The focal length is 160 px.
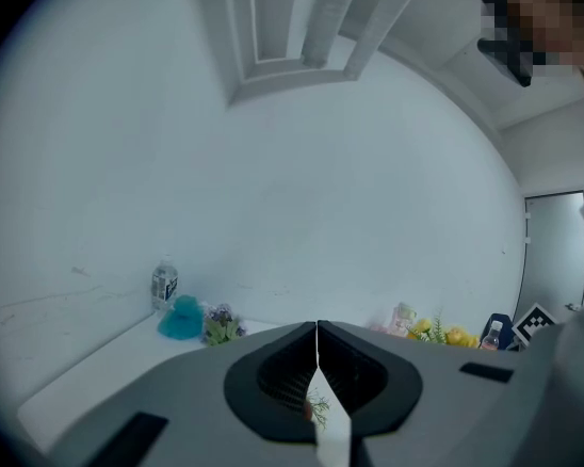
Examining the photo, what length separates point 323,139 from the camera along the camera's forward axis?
2.034 feet

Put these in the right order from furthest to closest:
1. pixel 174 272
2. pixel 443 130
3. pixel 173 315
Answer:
1. pixel 443 130
2. pixel 174 272
3. pixel 173 315

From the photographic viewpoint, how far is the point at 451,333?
0.196 m

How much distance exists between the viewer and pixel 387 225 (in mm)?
626

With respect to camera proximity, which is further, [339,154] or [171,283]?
[339,154]

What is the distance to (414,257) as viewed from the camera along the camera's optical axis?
24.90 inches

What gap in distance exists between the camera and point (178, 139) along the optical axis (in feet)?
1.321

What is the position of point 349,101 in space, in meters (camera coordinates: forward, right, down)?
(0.639, 0.260, -0.657)

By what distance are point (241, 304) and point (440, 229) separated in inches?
40.59

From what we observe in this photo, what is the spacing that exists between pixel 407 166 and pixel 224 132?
0.854 meters

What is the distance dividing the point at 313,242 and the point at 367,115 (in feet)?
2.237

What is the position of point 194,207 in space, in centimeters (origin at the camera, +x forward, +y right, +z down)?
(56.7, -36.6, -9.8)

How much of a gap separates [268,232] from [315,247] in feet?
0.613

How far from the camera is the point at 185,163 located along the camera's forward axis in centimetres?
47.9

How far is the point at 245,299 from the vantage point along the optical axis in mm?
573

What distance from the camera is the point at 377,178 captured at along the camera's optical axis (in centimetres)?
63.1

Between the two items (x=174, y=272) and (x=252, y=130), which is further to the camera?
(x=252, y=130)

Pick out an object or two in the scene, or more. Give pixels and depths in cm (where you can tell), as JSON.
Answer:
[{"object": "teal vase", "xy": [183, 319], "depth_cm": 40.3}, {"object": "clear water bottle", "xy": [163, 283]}]
